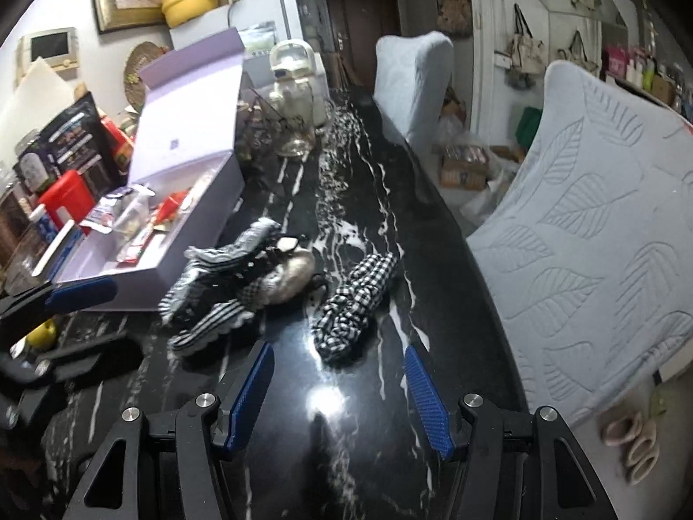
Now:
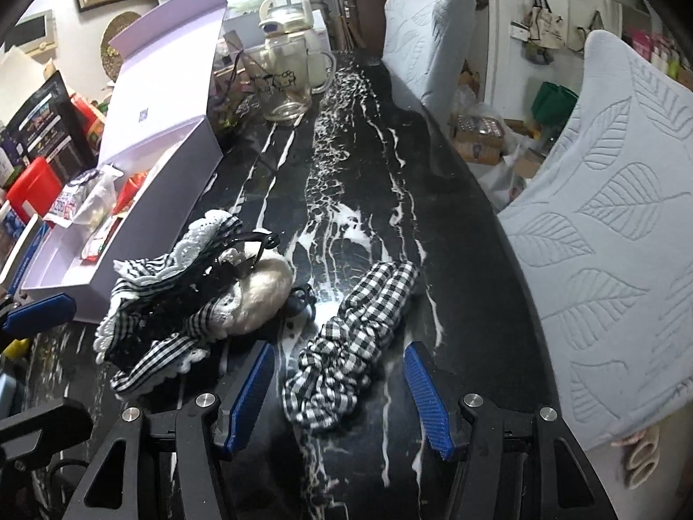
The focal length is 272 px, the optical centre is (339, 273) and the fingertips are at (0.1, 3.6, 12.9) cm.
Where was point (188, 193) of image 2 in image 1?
[221, 211]
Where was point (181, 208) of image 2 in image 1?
[216, 223]
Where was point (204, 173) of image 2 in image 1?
[232, 197]
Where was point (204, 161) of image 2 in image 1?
[232, 187]
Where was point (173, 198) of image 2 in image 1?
[212, 214]
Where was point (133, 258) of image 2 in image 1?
[200, 248]
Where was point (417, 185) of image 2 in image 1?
[400, 208]
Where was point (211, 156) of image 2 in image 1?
[237, 183]
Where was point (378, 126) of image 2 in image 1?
[369, 162]
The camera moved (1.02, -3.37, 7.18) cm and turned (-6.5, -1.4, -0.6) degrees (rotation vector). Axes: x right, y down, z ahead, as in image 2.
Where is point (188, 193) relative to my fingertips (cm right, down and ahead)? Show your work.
Match in image 1: (221, 211)
Lens distortion: too large to triangulate
Depth ≈ 22.4 cm
Right of the camera ≈ -14.5 cm
Down from the camera ≈ -7.7 cm
Offset = (right, down, depth) - fingertips = (-14.5, -7.7, 22.4) - (0.1, 3.6, 12.9) = (-14.6, -11.3, 9.5) cm
Between the fingers? no
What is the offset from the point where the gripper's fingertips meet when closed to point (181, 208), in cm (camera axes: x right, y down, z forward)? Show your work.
Match in image 1: (216, 223)
Lens distortion: too large to triangulate
Depth ≈ 21.6 cm
Right of the camera ≈ -14.6 cm
Down from the camera ≈ -6.0 cm
Offset = (right, down, depth) - fingertips = (-14.6, -6.0, 21.6) - (0.1, 3.6, 12.9) = (-14.7, -9.6, 8.7) cm
Between the fingers? no
